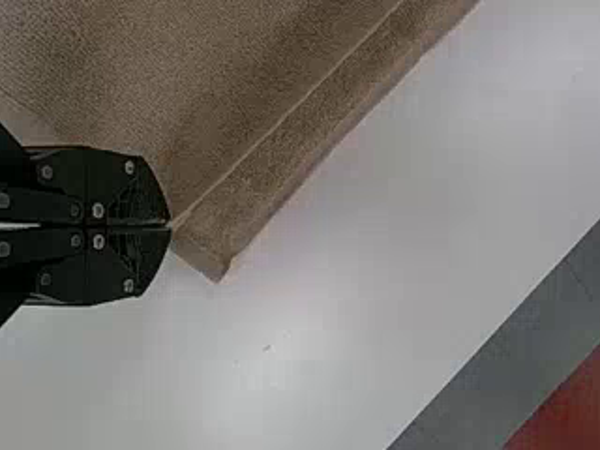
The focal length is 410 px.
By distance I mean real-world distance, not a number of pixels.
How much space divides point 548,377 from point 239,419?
1.78m

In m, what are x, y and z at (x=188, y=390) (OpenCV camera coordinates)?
(-0.077, 0.115, 0.281)

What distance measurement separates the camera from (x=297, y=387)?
12.03 inches

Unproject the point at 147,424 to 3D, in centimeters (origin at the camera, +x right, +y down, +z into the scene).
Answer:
(-10.5, 13.7, 28.0)

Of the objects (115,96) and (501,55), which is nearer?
(115,96)

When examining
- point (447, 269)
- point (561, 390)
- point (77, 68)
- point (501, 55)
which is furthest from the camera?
point (561, 390)

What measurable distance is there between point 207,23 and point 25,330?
0.670 ft

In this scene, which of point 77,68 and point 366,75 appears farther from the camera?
point 366,75

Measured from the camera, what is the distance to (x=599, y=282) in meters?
1.57

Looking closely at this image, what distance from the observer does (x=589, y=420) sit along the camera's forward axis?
1815 mm

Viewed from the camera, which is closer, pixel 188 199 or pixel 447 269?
pixel 188 199

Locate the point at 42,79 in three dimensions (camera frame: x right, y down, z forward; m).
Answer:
(-0.126, -0.071, 0.198)

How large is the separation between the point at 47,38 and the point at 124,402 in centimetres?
22.0

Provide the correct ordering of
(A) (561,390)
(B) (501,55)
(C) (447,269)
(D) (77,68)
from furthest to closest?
1. (A) (561,390)
2. (C) (447,269)
3. (B) (501,55)
4. (D) (77,68)

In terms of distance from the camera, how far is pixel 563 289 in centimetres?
152.1

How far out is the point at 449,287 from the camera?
12.59 inches

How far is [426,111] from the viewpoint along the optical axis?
27.3cm

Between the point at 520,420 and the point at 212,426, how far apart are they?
71.64 inches

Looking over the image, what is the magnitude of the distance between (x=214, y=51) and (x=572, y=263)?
1677 millimetres

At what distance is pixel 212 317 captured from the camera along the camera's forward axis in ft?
0.89

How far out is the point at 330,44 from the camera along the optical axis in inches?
9.10

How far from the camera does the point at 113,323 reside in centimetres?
25.4
